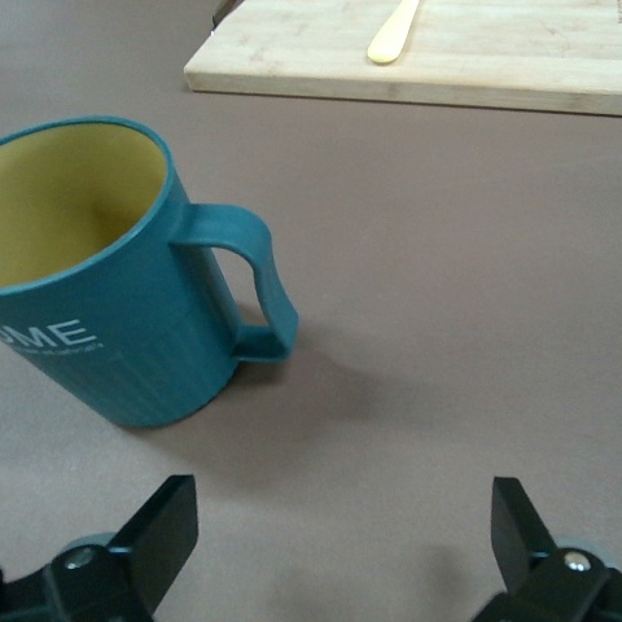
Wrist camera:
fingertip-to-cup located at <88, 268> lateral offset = 70 mm to the left
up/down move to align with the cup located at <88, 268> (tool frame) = 77 mm up
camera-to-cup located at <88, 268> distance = 139 mm
